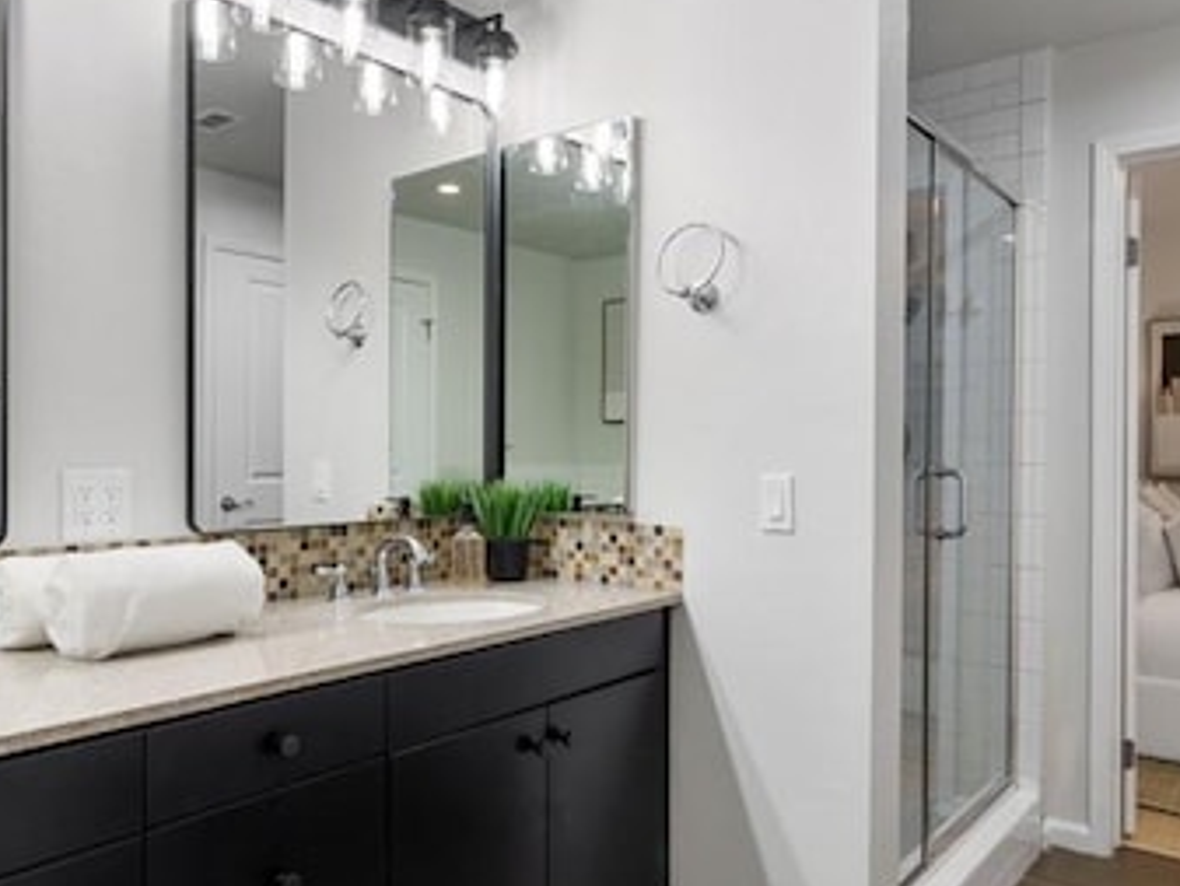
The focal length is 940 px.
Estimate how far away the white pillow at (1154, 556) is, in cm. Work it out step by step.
Endpoints: (1142, 504), (1155, 593)
Real size ~ 39.2 cm
Size in the image = sqrt((1155 - 1142)**2 + (593 - 504)**2) = 90 px
Distance from the camera = focal length * real size / size in the image = 940 * 39.2 / 90 = 409.4 cm
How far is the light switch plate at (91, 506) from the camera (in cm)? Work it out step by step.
Endpoints: (95, 467), (95, 545)
Real size ~ 14.1 cm
Size in the image = 545 - 467 = 78 px
Distance from the camera = focal length * real size / size in the image = 940 * 14.1 / 78 = 169.9 cm
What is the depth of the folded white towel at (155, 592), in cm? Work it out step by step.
Endpoints: (43, 613), (266, 583)
Real size ~ 35.5 cm
Size in the image = sqrt((266 - 43)**2 + (613 - 583)**2) = 225 px
Distance from the camera = focal length * real size / size in the image = 940 * 35.5 / 225 = 148.3 cm
